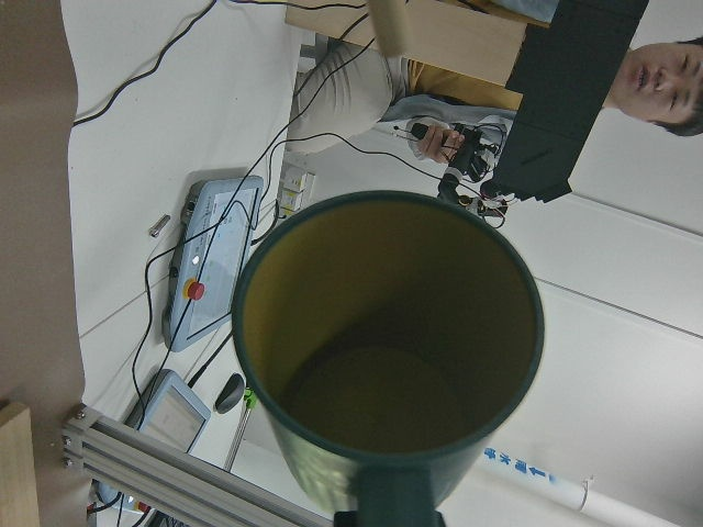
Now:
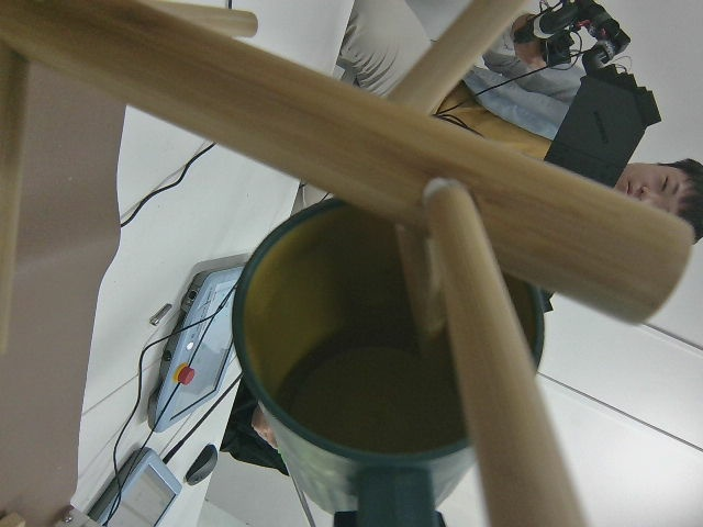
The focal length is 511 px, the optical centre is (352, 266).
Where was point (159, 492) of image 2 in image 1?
[188, 416]
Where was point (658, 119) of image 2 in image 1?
out of view
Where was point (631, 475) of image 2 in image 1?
[662, 381]
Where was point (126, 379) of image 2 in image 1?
[134, 295]
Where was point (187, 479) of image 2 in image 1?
[216, 407]
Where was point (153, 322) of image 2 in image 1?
[152, 233]
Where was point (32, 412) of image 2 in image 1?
[16, 291]
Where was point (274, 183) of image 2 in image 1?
[264, 88]
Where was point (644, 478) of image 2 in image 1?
[676, 382]
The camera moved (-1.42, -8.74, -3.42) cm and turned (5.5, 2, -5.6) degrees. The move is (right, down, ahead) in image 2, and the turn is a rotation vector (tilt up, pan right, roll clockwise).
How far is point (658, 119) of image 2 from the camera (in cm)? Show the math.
Same point in image 1: out of view, so can't triangulate
Depth ≈ 79.4 cm
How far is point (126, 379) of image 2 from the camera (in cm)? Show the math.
Same point in image 1: (134, 295)
Lens distortion: small
Corrected for the turn = (134, 295) rotated by (-5.5, -2, 5.6) degrees = (106, 322)
Parallax in y = 322 - 379 = -57 px
Pixels from centre = 322 - 266 = 56 px
Depth = (focal length · move down - pixels from centre · move ahead) / parallax = (511 · (-8.74) - 56 · (-3.42)) / (-57) = (-4466.14 - (-191.52)) / (-57) = -4274.62 / (-57) = 75.0 cm
